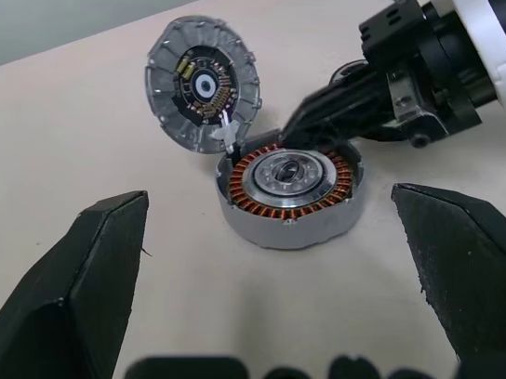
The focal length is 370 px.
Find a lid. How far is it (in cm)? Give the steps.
Pixel: (203, 82)
Edges: (196, 16), (209, 152)
Apparent size = √((209 - 196)² + (152 - 16)²) = 137 px
Actual size ≈ 7.6 cm
Distance from the camera = focal length × actual size / apparent size = 370 × 7.6 / 137 = 20.5 cm
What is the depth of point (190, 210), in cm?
22.6
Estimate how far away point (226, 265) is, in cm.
18.9
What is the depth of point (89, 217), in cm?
7.8
